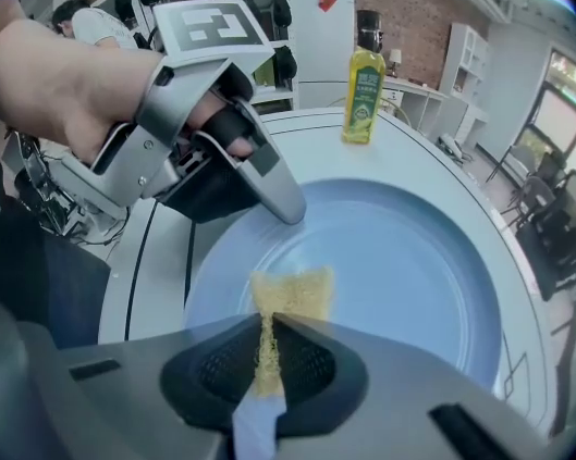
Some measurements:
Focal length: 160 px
depth from camera for the plate at 412,274
(in cm) A rough figure will do. Say it as you would aloud.
Thirteen centimetres.

Please report the distance between the lens and the thin yellow sponge at 293,293. (in cm) A rough figure will do. Say it as you would aloud.
Twelve centimetres.

Quick one: the spot at pixel 213,286 nearer the lens than the spot at pixel 415,215?
Yes.

which one is more distant the spot at pixel 261,231 or the spot at pixel 393,109
The spot at pixel 393,109.

Please compare the spot at pixel 338,226 and the spot at pixel 342,293 and say which is nearer to the camera.
The spot at pixel 342,293.

Would you say the spot at pixel 178,320 lies more than 7.4 centimetres from where the camera is?
Yes.

The spot at pixel 393,109 to the thin yellow sponge at 293,293, how far? (in cm) A rough figure will do. Say it as you would aloud.
Two hundred thirty-one centimetres.

What distance is there between the spot at pixel 342,293 and the plate at 412,274? (in cm) A rough figure will do. Say it as you would aloud.
Seven centimetres.

